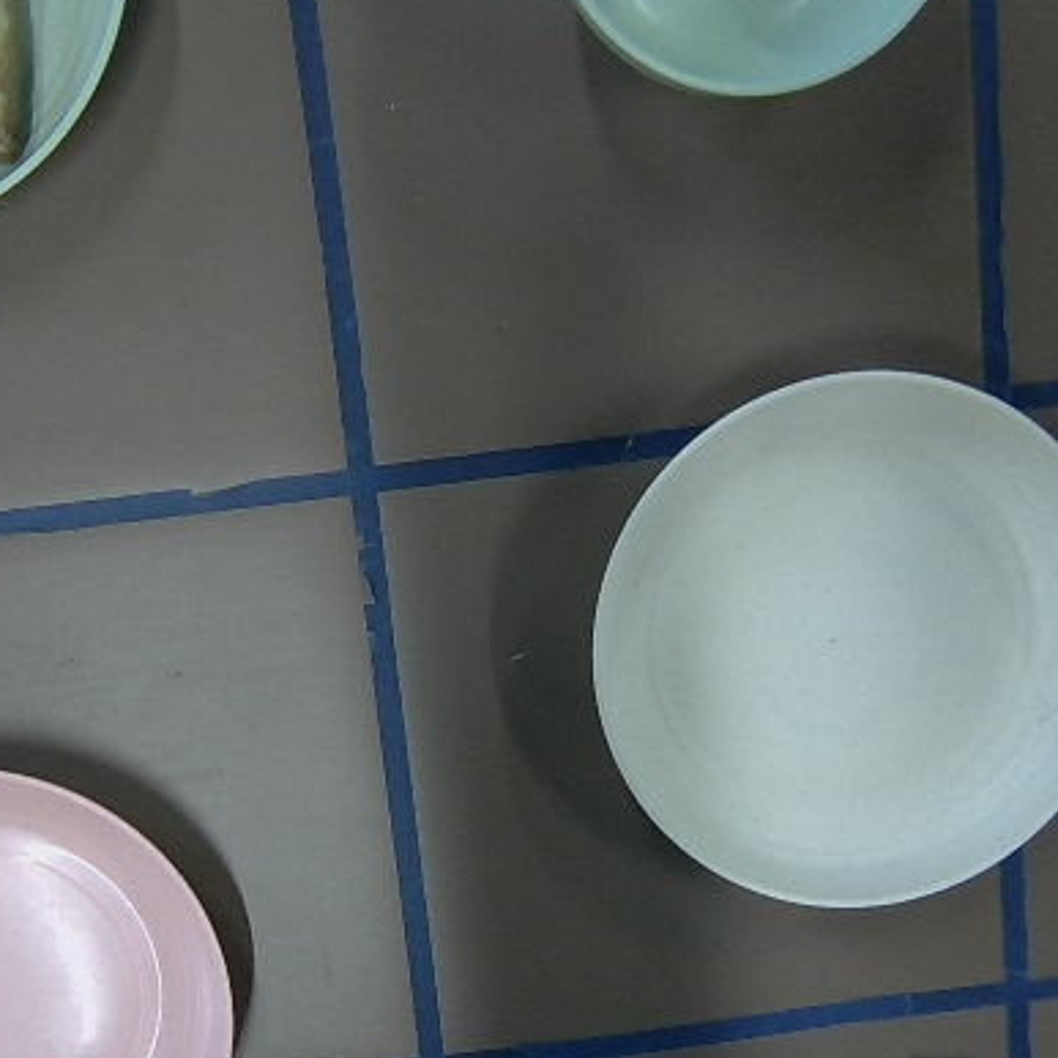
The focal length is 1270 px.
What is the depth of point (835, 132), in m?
0.47
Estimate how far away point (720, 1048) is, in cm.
52.4
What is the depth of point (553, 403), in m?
0.48
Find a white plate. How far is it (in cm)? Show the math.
Location: (867, 597)
Edge pixels: (861, 373), (861, 903)
Apparent size = 903 - 373 = 530 px
Actual size ≈ 20.3 cm
Depth = focal length × actual size / apparent size = 1270 × 20.3 / 530 = 48.6 cm
